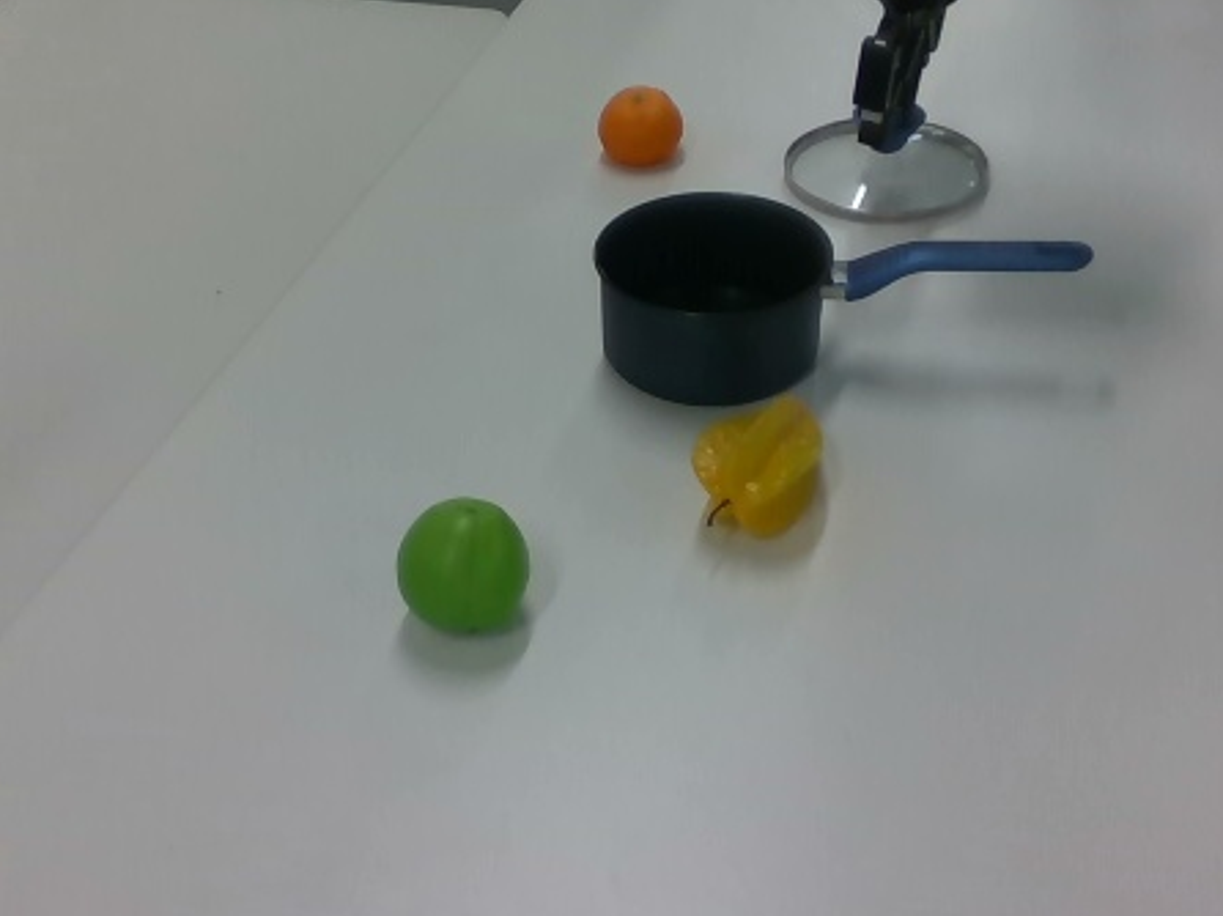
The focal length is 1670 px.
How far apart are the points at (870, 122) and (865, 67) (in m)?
0.060
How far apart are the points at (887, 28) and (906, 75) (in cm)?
4.2
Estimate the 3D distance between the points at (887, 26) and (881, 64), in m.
0.036
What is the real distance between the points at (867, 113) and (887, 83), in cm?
4.7
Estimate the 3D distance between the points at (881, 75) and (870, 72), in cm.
0.9
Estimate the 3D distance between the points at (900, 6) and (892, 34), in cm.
2.2
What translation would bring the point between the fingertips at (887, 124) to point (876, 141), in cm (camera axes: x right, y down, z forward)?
-1.9, 2.0, -4.0
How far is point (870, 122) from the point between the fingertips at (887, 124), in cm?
5.4
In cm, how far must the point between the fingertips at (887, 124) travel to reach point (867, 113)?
5.8
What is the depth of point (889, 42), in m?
1.310
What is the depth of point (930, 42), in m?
1.378
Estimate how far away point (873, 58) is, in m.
1.314
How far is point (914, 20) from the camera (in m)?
1.329
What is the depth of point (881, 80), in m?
1.321
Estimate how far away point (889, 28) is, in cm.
132.7
